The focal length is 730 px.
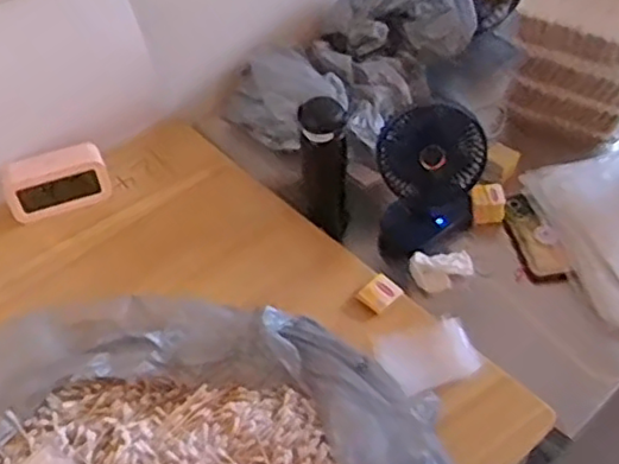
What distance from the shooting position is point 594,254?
0.987 meters

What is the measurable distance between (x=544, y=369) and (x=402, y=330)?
22.1cm

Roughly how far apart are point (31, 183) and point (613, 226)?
2.659 ft

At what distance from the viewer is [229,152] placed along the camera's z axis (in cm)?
124.1

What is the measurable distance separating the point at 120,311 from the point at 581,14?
79.0cm

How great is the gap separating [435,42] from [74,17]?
1.884ft

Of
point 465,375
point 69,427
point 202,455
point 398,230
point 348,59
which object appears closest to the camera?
point 202,455

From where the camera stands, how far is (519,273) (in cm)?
101.2

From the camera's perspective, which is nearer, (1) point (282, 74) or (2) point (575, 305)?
(2) point (575, 305)

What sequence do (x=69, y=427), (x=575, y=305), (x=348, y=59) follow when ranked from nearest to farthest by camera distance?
(x=69, y=427), (x=575, y=305), (x=348, y=59)

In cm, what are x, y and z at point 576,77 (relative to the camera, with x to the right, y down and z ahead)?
(42.6, -24.6, 115.3)

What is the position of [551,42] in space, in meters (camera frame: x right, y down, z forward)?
(0.381, -0.298, 1.138)

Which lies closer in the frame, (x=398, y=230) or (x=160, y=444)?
(x=160, y=444)

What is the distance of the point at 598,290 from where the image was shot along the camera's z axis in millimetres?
955

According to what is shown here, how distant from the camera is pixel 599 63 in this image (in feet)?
3.632

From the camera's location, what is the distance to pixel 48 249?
1034mm

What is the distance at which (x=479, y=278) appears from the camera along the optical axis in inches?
39.28

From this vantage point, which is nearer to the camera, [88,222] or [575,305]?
[575,305]

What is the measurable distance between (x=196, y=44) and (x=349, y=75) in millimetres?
240

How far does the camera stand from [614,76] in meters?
1.103

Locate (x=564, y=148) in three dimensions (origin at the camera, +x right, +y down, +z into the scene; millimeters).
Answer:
(441, -144, 1250)

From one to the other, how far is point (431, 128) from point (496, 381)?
0.350 m

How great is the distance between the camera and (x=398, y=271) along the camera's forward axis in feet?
3.527
